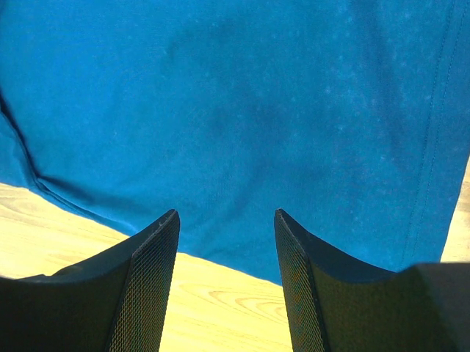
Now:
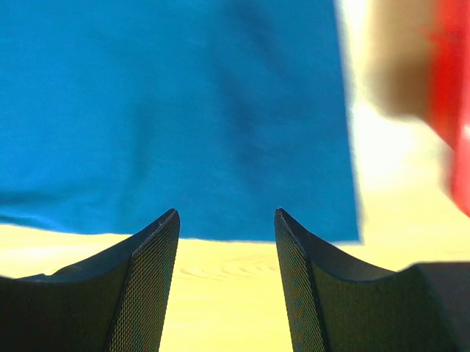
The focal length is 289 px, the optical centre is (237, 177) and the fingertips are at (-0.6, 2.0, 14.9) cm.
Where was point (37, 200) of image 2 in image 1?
[131, 209]
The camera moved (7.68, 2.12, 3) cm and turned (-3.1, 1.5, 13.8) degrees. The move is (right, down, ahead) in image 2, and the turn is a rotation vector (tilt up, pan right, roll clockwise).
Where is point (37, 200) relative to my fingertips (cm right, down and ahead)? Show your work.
Match in image 1: (131, 209)
Lens distortion: small
Corrected for the turn = (131, 209) rotated by (3.1, -1.5, -13.8) degrees = (132, 219)
Parallax in x = 132 - 37 = 95 px
Pixels from centre = 132 - 237 = -105 px
Depth = (focal length * move right - pixels from centre * move ahead) / parallax = (289 * 7.68 - (-105) * 3) / 95 = (2219.52 - (-315)) / 95 = 2534.52 / 95 = 26.7 cm
Right of the camera ~ -18.7 cm
Down from the camera ~ 2.2 cm
From the fingertips = (right, down, depth) - fingertips = (-18.7, 2.2, 26.7) - (-0.6, 2.0, 14.9) = (-18.1, 0.2, 11.8) cm
If I closed now, would that point be between the fingertips? no
